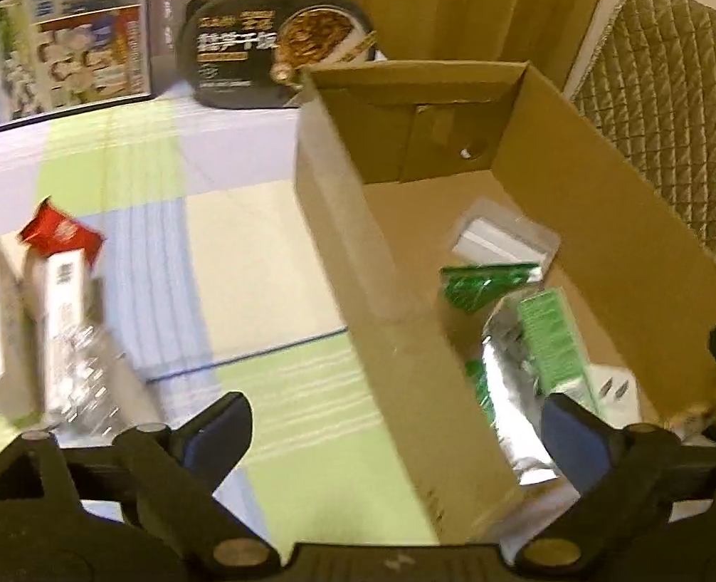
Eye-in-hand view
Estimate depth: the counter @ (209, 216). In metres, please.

0.437 metres

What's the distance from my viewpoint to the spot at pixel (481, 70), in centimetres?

43.6 centimetres

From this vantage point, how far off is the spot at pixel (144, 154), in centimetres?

47.7 centimetres

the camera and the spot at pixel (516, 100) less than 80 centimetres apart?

Yes

